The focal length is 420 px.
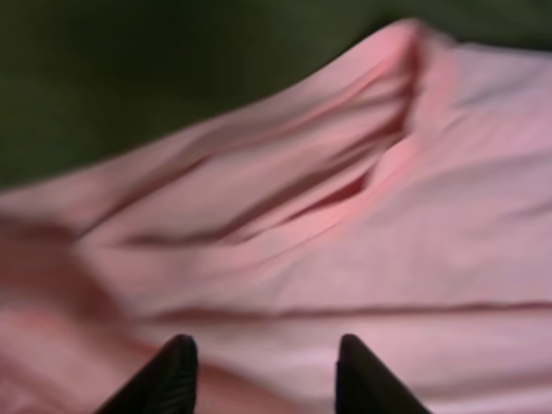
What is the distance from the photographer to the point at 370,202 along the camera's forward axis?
0.835ft

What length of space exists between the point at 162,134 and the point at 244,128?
4.4cm

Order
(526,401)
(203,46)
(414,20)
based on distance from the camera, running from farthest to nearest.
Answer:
(526,401) > (414,20) > (203,46)

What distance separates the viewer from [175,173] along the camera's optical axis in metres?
0.22

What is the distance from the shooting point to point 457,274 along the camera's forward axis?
0.894ft

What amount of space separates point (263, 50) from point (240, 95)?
30 millimetres

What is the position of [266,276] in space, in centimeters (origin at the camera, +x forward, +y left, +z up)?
(23.5, 0.6, -3.9)

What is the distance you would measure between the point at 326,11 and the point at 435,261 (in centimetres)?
16.5

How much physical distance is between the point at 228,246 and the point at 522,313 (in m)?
0.21

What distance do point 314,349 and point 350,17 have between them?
0.20 meters

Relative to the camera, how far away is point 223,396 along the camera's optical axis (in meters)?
0.23

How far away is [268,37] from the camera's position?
237mm

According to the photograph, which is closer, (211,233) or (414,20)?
(211,233)

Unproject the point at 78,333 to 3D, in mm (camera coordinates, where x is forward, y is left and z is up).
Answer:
(206, 98, -63)

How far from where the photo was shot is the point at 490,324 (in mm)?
279

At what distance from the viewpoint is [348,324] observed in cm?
24.9

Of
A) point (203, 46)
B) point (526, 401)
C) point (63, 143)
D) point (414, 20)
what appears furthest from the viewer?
point (526, 401)

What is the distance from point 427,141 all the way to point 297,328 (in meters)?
0.14

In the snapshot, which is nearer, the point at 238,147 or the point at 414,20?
the point at 238,147

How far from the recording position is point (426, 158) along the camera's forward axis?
267 mm

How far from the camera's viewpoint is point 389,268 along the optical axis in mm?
258

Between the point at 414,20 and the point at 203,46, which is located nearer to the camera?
the point at 203,46

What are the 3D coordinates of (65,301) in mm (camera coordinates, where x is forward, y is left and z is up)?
(204, 104, -47)
